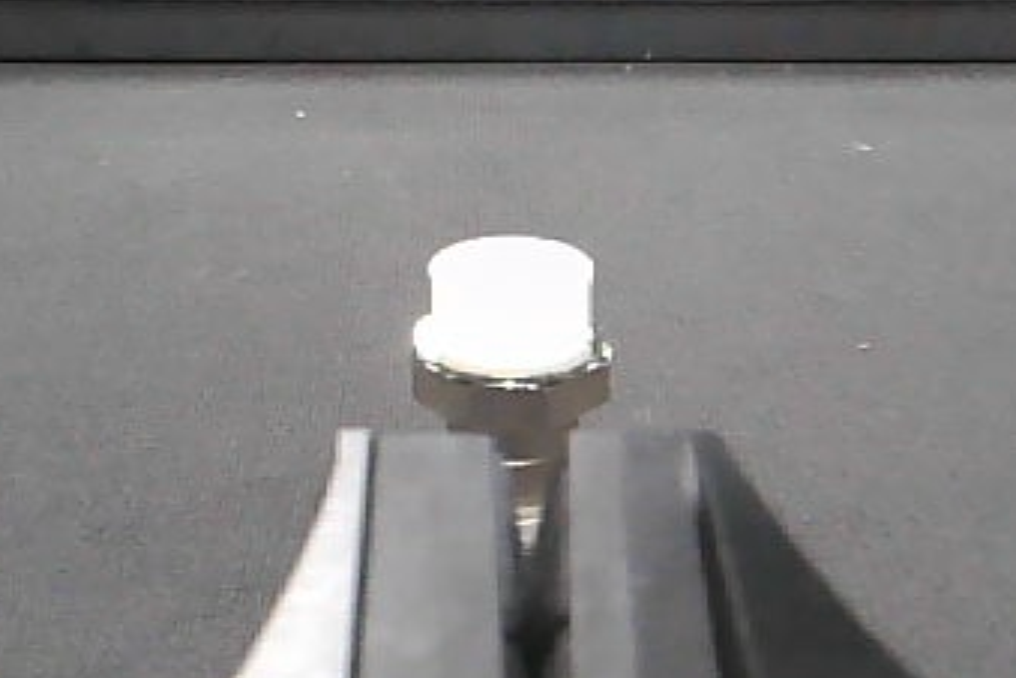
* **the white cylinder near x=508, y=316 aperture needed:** 3.9 cm
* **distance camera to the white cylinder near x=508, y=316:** 34.6 cm
